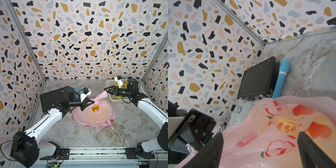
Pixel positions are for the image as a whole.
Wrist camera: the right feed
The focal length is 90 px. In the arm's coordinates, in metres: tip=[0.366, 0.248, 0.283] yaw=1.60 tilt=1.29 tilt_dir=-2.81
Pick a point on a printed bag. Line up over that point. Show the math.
Printed bag: pixel (288, 131)
Where the gripper would land: (335, 156)
Gap right in the image ≈ -0.038 m
Gap up in the image ≈ 0.035 m
Image right, in the arm's axes = (cos(yaw), sin(yaw)) = (cos(1.60), sin(1.60)) = (-0.029, 1.000)
Image up, in the arm's axes = (-sin(yaw), cos(yaw)) = (-1.000, -0.029)
Move = gap right × image right + gap up × image up = -0.038 × (-0.029, 1.000) + 0.035 × (-1.000, -0.029) = (-0.034, -0.039) m
Target = tip + move = (0.366, 0.248) + (-0.034, -0.039) = (0.332, 0.209) m
Length of the move = √((-0.034)² + (-0.039)²) = 0.052 m
Already lined up (within 0.02 m)? 0.052 ≥ 0.02, so no
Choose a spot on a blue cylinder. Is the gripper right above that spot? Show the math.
Blue cylinder: pixel (282, 77)
Where the gripper would land: (335, 156)
Gap right in the image ≈ -0.083 m
Gap up in the image ≈ 0.282 m
Image right, in the arm's axes = (cos(yaw), sin(yaw)) = (cos(1.60), sin(1.60)) = (-0.029, 1.000)
Image up, in the arm's axes = (-sin(yaw), cos(yaw)) = (-1.000, -0.029)
Move = gap right × image right + gap up × image up = -0.083 × (-0.029, 1.000) + 0.282 × (-1.000, -0.029) = (-0.280, -0.091) m
Target = tip + move = (0.366, 0.248) + (-0.280, -0.091) = (0.086, 0.157) m
Length of the move = √((-0.280)² + (-0.091)²) = 0.294 m
Lined up (within 0.02 m)? 0.294 ≥ 0.02, so no
